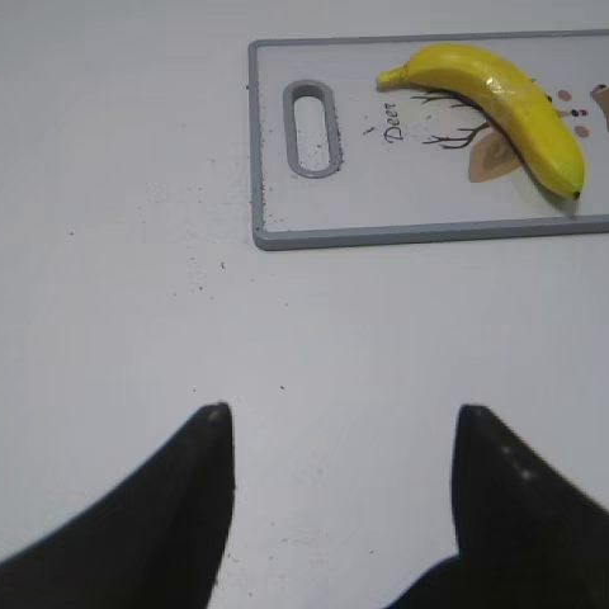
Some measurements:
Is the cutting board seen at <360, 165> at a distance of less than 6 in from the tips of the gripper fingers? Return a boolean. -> false
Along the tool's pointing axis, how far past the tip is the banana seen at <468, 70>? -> Around 41.1 cm forward.
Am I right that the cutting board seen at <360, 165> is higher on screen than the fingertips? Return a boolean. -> True.
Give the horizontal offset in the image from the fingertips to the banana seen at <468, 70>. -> Something like 10.1 cm right.
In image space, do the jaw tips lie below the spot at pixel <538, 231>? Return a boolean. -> True.
